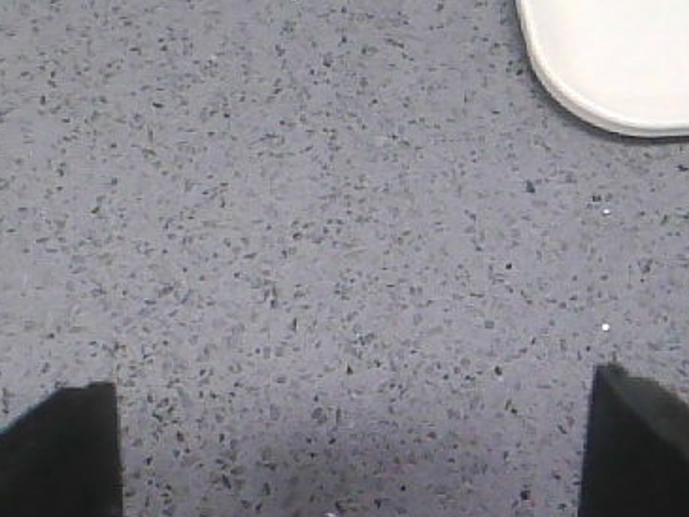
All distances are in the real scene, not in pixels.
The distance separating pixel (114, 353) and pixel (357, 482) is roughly 71 mm.
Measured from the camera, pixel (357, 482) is 235 mm away.
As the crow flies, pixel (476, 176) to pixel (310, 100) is 56 mm.
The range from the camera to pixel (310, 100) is 283 mm.
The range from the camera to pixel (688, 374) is 256 mm.
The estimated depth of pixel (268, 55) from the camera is 288 mm.
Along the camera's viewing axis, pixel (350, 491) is 234 mm out.
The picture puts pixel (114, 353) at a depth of 243 mm.
